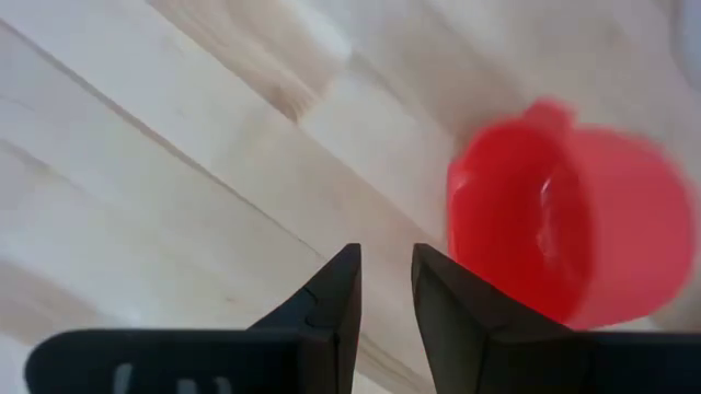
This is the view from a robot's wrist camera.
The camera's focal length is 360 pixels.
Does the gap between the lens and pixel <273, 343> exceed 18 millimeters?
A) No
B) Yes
B) Yes
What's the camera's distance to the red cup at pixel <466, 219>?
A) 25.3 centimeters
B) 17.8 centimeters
B) 17.8 centimeters
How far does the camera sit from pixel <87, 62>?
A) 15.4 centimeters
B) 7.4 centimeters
A) 15.4 centimeters
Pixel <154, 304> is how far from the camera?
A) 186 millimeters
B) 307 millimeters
A) 186 millimeters
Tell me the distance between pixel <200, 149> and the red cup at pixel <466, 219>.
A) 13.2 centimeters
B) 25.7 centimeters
A) 13.2 centimeters
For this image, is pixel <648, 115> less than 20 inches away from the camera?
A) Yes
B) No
A) Yes
